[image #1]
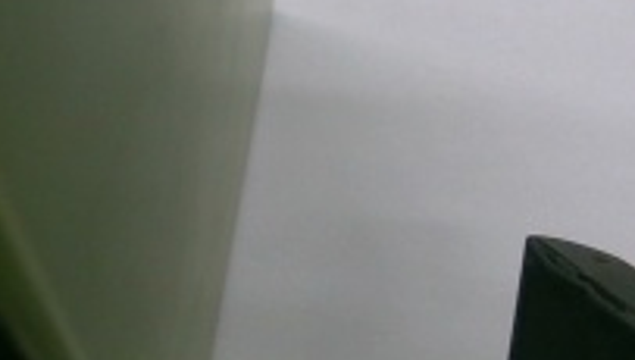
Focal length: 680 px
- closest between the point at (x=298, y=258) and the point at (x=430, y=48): point at (x=298, y=258)
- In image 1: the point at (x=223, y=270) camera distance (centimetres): 14.3
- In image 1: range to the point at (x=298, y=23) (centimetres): 19.6
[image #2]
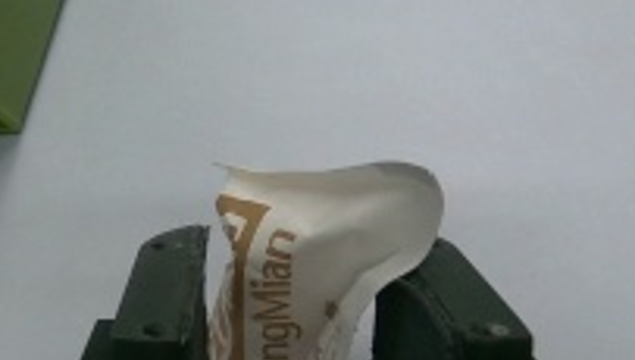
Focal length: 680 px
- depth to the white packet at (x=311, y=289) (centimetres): 8.8
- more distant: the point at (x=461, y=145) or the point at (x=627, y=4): point at (x=627, y=4)
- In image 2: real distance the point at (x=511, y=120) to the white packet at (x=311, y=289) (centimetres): 10.8
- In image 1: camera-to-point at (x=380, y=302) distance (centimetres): 15.1
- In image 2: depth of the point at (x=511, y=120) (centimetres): 18.0
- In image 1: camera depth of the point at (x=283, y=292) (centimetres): 15.0
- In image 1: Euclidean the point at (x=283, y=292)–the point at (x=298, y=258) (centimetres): 0.9
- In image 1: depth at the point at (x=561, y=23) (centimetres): 20.3
